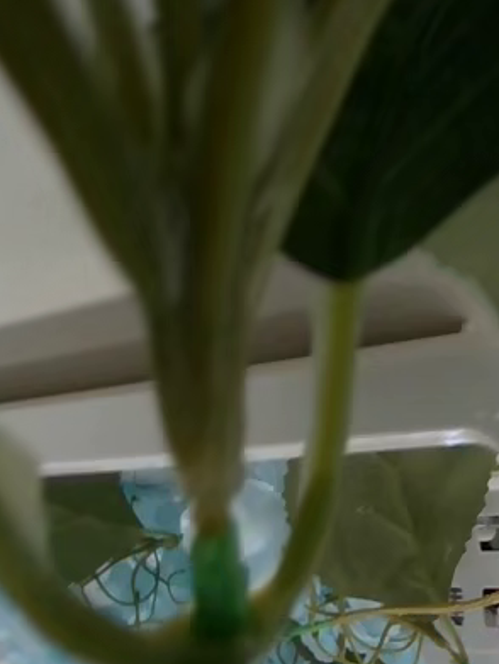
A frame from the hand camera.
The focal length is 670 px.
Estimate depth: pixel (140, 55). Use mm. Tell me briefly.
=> 85 mm or so.
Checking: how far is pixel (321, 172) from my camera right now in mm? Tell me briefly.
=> That's 106 mm.
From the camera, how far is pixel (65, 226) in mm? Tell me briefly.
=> Its depth is about 153 mm.
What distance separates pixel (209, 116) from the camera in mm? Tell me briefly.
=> Approximately 91 mm.
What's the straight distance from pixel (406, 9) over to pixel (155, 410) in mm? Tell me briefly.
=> Somewhere around 124 mm.
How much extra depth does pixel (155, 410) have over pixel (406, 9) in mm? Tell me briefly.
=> Roughly 99 mm farther from the camera.
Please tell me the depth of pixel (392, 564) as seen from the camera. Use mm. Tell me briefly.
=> 249 mm.
